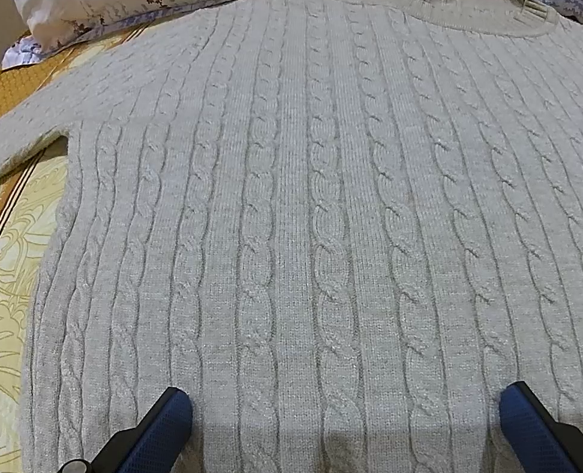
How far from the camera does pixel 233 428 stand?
0.324 ft

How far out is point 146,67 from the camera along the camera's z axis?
0.750 ft

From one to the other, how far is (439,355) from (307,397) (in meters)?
0.042

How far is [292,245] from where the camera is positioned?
0.424ft

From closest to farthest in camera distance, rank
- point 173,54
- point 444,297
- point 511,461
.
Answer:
point 511,461 < point 444,297 < point 173,54

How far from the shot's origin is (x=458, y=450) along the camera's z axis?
85mm

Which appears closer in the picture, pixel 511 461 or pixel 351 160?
pixel 511 461

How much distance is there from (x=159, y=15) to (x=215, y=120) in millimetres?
241

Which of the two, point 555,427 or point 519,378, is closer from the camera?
point 555,427

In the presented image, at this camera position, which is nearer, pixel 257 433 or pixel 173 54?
pixel 257 433

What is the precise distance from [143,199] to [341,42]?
149 mm

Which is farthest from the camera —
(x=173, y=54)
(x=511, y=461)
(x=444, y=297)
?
(x=173, y=54)

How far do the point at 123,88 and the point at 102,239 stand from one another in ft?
0.420

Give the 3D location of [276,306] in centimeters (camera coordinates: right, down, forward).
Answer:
(-0.5, 2.2, 11.8)

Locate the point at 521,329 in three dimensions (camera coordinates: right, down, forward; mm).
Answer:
(74, 29, 101)

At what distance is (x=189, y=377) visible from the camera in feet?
0.356

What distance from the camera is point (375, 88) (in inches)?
6.90

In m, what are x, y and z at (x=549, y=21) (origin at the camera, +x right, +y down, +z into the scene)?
(0.208, -0.199, 0.223)

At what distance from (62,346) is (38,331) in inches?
0.67

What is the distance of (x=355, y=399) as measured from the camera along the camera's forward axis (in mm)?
99

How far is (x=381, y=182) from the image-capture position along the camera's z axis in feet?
0.460

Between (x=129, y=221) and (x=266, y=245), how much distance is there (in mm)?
63

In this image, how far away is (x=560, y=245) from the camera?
0.115 metres
